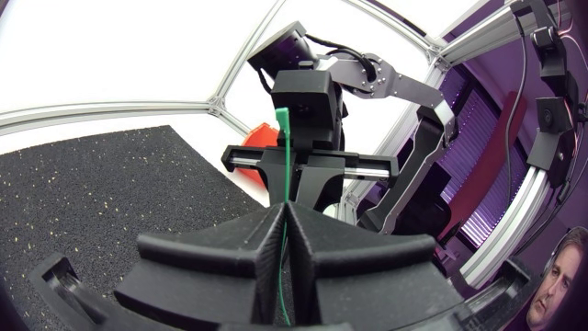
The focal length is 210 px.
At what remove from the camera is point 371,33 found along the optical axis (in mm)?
711

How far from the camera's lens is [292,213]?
0.084 meters

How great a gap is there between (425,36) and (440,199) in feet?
3.549

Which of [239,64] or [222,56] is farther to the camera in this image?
[239,64]

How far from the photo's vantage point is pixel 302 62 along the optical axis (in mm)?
166

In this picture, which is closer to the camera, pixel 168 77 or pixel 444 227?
pixel 168 77

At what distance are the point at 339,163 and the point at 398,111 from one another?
73.0 centimetres

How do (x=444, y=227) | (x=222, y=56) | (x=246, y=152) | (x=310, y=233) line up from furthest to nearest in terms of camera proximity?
(x=444, y=227) > (x=222, y=56) > (x=246, y=152) > (x=310, y=233)

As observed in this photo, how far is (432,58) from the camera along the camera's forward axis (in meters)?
0.631

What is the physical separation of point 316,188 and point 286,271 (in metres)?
0.293

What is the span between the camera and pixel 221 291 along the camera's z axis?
32 millimetres

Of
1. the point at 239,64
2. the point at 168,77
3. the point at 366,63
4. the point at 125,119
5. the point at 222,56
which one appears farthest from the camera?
the point at 239,64

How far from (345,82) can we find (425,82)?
67.5 cm

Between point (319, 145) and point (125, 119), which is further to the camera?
point (125, 119)

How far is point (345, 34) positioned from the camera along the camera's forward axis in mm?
740

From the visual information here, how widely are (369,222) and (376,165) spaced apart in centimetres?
32.9

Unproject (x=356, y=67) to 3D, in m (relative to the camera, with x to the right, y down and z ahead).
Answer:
(0.083, -0.097, 0.222)

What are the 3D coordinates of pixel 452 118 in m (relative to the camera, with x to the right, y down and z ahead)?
(0.354, -0.067, 0.334)

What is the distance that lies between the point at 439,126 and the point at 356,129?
441 mm

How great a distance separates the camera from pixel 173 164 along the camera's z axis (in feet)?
1.427

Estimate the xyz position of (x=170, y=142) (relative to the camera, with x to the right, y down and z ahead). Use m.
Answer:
(-0.307, -0.021, 0.497)

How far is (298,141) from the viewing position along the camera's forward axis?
0.554 ft

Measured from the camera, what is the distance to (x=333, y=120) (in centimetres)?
16.3
